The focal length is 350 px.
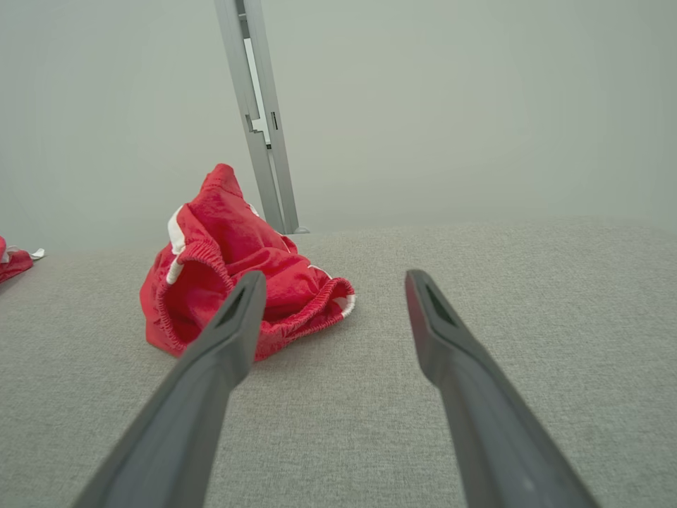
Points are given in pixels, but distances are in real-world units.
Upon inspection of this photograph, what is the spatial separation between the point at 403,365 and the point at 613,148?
2.401 ft

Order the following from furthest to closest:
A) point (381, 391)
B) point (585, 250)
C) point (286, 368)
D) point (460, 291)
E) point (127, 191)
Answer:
point (127, 191)
point (585, 250)
point (460, 291)
point (286, 368)
point (381, 391)

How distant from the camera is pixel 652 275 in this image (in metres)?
0.33

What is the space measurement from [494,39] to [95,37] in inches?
29.97

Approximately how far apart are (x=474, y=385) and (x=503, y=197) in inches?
30.78

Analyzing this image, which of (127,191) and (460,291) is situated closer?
(460,291)

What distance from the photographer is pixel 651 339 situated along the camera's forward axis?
10.37 inches

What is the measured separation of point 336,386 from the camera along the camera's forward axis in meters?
0.25

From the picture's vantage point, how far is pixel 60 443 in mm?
227

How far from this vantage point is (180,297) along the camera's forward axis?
236 mm

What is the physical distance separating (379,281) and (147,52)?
0.67 metres

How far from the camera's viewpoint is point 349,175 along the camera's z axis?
759mm

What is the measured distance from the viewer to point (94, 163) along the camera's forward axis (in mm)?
773

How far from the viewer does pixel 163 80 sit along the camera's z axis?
26.96 inches

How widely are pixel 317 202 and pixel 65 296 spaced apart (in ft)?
1.69

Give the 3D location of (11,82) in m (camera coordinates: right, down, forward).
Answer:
(-0.709, -0.374, 0.693)

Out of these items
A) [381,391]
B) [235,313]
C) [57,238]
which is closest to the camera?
[235,313]

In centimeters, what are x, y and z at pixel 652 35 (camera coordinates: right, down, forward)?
(55.7, -38.7, 61.1)

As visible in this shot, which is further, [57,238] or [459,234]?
[57,238]

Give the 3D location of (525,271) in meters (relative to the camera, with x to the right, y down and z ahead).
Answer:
(0.183, 0.018, 0.351)

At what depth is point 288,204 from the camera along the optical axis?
801mm

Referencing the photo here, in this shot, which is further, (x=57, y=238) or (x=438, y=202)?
(x=57, y=238)

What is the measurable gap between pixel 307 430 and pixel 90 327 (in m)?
0.26
